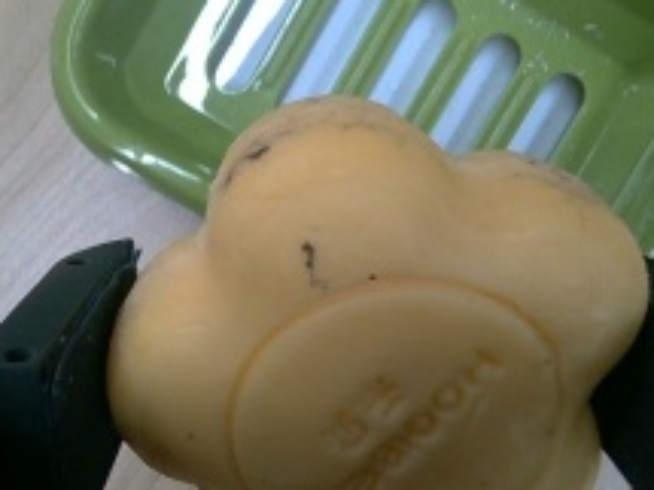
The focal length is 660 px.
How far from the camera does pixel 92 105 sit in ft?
0.392

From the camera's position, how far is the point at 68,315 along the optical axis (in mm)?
74

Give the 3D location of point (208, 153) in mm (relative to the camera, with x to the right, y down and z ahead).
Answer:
(-26, -20, 141)

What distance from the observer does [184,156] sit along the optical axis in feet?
0.415

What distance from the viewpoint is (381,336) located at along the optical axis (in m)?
0.066

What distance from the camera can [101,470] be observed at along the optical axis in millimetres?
79

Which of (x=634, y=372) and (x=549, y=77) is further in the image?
(x=549, y=77)

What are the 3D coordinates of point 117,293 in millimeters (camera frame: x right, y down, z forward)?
(-27, 6, 84)

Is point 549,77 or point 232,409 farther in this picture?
point 549,77

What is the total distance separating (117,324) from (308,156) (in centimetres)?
3.2

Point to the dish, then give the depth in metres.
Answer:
[609,19], 0.149 metres

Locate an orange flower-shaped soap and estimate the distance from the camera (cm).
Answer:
[378,406], 6.8 cm

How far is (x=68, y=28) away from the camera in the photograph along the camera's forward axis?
11.5 cm

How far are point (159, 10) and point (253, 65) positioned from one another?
2.4 cm

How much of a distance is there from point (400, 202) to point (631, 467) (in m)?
0.046

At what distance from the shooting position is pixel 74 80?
116 mm

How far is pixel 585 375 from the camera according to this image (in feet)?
0.250
